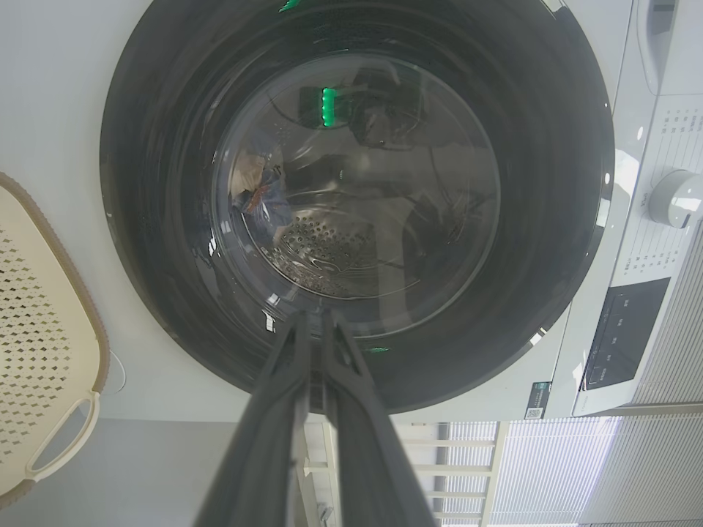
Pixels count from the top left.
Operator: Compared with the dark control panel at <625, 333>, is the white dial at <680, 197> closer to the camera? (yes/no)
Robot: yes
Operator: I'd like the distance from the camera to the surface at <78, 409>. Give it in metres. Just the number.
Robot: 0.402
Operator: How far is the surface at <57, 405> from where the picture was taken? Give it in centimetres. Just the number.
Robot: 38.9
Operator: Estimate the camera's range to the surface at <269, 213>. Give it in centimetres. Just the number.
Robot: 40.0
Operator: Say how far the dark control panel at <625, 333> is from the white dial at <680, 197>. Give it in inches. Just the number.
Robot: 6.6
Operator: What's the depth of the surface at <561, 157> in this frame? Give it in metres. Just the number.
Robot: 0.332
